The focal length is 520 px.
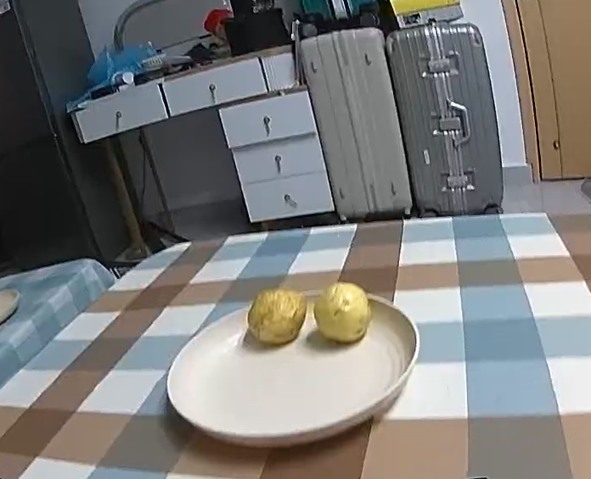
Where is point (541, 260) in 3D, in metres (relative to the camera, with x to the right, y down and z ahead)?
(0.269, 0.013, 0.526)

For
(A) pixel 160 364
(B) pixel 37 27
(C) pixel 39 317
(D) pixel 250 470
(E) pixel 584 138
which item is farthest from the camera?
(E) pixel 584 138

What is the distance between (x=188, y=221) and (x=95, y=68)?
2.908ft

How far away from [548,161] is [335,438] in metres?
2.349

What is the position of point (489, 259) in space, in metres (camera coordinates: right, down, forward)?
(0.214, 0.016, 0.549)

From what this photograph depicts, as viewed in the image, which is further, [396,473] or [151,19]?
[151,19]

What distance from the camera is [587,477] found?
0.249 metres

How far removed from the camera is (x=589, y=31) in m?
2.013

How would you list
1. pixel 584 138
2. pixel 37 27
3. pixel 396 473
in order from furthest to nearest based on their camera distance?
pixel 584 138, pixel 37 27, pixel 396 473

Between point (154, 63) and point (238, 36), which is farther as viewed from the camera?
point (154, 63)

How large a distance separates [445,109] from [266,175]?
73.1 centimetres

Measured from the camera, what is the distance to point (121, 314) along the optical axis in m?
0.605

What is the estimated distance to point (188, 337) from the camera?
1.680ft

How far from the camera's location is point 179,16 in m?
2.260

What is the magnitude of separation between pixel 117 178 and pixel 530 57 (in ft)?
6.498

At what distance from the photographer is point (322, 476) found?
30.0 cm

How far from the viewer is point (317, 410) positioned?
359mm

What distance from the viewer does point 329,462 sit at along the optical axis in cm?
31.2

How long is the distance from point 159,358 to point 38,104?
1938 mm

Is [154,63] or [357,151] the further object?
[154,63]

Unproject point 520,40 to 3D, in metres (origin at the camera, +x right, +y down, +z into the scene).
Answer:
(1.027, -0.943, 2.107)

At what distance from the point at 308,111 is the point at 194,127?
2.391 feet

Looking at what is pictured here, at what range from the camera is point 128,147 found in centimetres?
243.0
